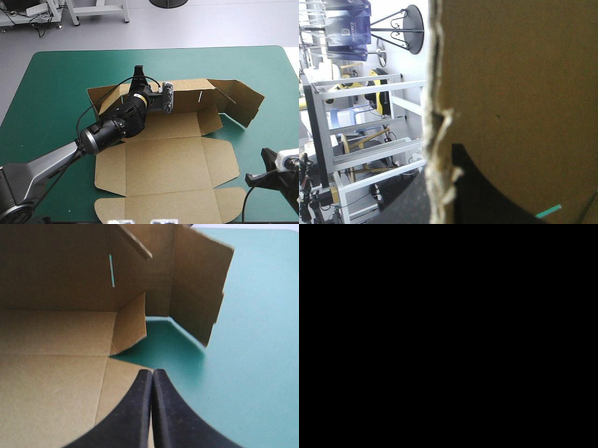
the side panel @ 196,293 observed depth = 35 cm
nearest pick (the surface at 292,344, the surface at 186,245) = the surface at 186,245
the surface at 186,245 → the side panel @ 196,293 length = 7 cm
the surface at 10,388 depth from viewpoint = 36 cm
